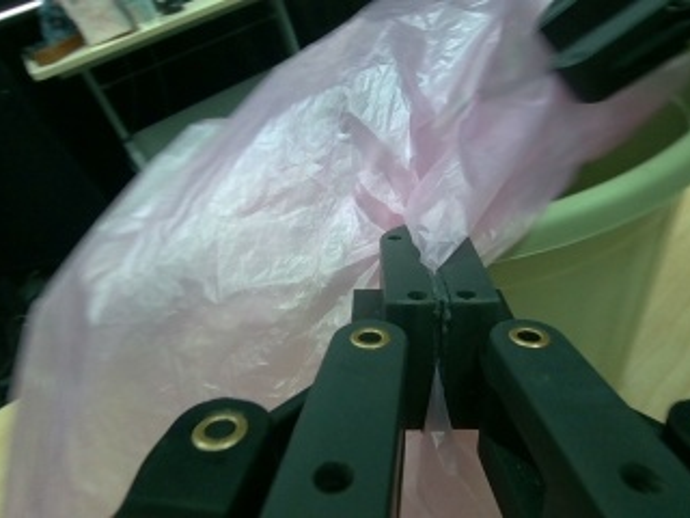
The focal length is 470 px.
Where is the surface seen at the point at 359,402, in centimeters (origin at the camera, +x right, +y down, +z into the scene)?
(0.2, 1.9, 6.1)

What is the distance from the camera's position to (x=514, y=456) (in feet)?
0.234

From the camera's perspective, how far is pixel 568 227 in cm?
12.1

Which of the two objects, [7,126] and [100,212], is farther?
[100,212]

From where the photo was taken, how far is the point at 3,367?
1378mm

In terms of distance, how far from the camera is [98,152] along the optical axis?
1712 mm

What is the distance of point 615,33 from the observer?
13.2 centimetres

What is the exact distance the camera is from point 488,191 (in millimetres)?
125

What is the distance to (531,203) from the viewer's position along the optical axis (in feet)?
0.412

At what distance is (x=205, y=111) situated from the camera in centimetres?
192.6

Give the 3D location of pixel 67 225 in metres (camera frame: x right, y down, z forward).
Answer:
(-0.939, -0.114, 1.668)

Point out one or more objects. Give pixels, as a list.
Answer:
- bag [281, 203]

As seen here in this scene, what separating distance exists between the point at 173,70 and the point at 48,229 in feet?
2.508

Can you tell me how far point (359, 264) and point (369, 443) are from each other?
0.087 metres

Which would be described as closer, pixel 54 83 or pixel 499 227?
pixel 499 227

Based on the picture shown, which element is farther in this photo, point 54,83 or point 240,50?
point 240,50

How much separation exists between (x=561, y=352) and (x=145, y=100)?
2102mm

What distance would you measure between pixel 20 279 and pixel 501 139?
85.30 inches
